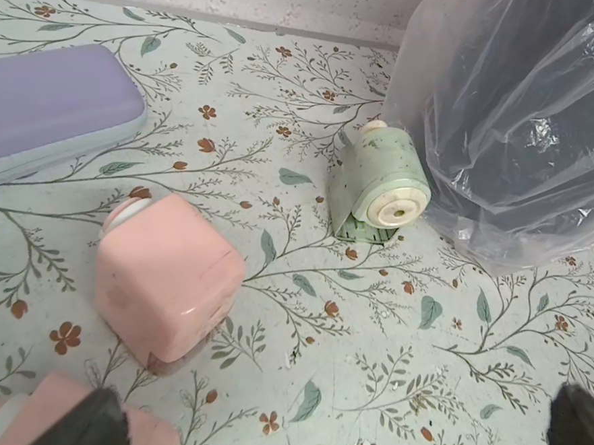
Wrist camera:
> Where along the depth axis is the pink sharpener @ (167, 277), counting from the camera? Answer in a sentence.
The pink sharpener @ (167, 277) has a depth from the camera of 9.5 in.
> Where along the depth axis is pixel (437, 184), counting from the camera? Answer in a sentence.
Pixel (437, 184) has a depth from the camera of 15.6 in.
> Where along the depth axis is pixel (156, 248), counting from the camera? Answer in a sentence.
Pixel (156, 248) has a depth from the camera of 9.7 in.
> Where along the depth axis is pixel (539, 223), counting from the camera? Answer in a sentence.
Pixel (539, 223) has a depth from the camera of 13.0 in.
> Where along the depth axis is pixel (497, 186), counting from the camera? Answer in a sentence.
Pixel (497, 186) has a depth from the camera of 13.5 in.
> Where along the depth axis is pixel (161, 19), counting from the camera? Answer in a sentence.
Pixel (161, 19) has a depth from the camera of 18.2 in.
